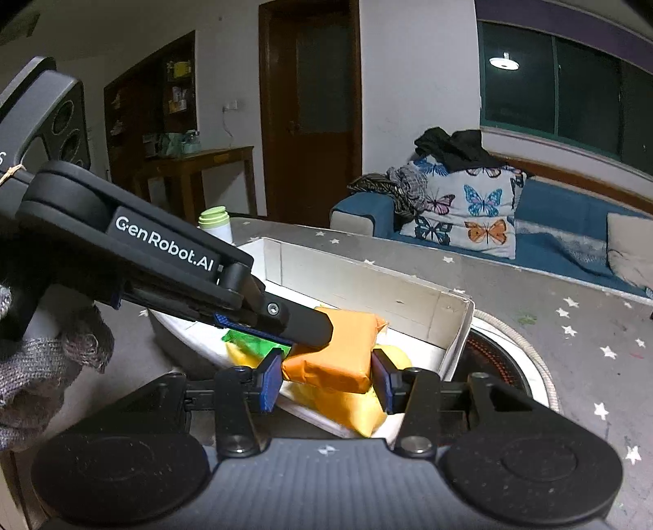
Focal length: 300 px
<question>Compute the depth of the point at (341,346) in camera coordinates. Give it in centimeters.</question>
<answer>13.7 centimeters.</answer>
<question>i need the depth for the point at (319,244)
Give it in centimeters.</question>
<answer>57.1 centimeters.</answer>
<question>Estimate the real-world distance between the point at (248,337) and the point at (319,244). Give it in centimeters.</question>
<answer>35.1 centimeters.</answer>
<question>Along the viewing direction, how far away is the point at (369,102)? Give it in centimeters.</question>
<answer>173.8 centimeters.</answer>
